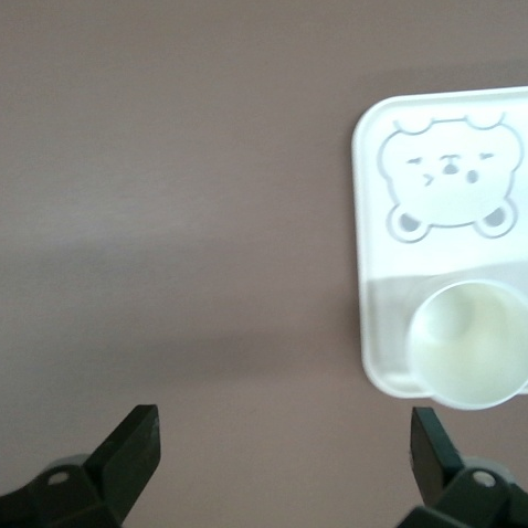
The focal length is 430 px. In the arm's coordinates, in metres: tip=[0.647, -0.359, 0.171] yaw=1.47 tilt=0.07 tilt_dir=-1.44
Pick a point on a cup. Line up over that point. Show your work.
Cup: pixel (474, 337)
Spot straight below the gripper: (314, 323)
Error right in the image: about 0.122 m
Error up in the image: about -0.011 m
Image right, in the arm's axes = (cos(yaw), sin(yaw)) = (cos(1.47), sin(1.47)) = (0.101, 0.995)
Image up, in the arm's axes = (-sin(yaw), cos(yaw)) = (-0.995, 0.101)
Move = error right * image right + error up * image up = 0.122 * (0.101, 0.995) + (-0.011) * (-0.995, 0.101) = (0.023, 0.120) m
New position = tip + move = (0.647, -0.359) + (0.023, 0.120) = (0.670, -0.239) m
Length of the move = sqrt(0.023^2 + 0.120^2) = 0.122 m
Already lined up (within 0.02 m)? 0.122 >= 0.02, so no
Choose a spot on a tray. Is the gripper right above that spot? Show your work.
Tray: pixel (527, 188)
Spot straight below the gripper: (314, 323)
Error right in the image: about 0.157 m
Error up in the image: about 0.101 m
Image right, in the arm's axes = (cos(yaw), sin(yaw)) = (cos(1.47), sin(1.47)) = (0.101, 0.995)
Image up, in the arm's axes = (-sin(yaw), cos(yaw)) = (-0.995, 0.101)
Move = error right * image right + error up * image up = 0.157 * (0.101, 0.995) + 0.101 * (-0.995, 0.101) = (-0.085, 0.166) m
New position = tip + move = (0.647, -0.359) + (-0.085, 0.166) = (0.562, -0.193) m
Length of the move = sqrt((-0.085)^2 + 0.166^2) = 0.186 m
Lined up (within 0.02 m)? 0.186 >= 0.02, so no
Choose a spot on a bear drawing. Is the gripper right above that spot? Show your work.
Bear drawing: pixel (449, 169)
Spot straight below the gripper: (314, 323)
Error right in the image: about 0.101 m
Error up in the image: about 0.116 m
Image right, in the arm's axes = (cos(yaw), sin(yaw)) = (cos(1.47), sin(1.47)) = (0.101, 0.995)
Image up, in the arm's axes = (-sin(yaw), cos(yaw)) = (-0.995, 0.101)
Move = error right * image right + error up * image up = 0.101 * (0.101, 0.995) + 0.116 * (-0.995, 0.101) = (-0.105, 0.112) m
New position = tip + move = (0.647, -0.359) + (-0.105, 0.112) = (0.542, -0.247) m
Length of the move = sqrt((-0.105)^2 + 0.112^2) = 0.154 m
Lined up (within 0.02 m)? 0.154 >= 0.02, so no
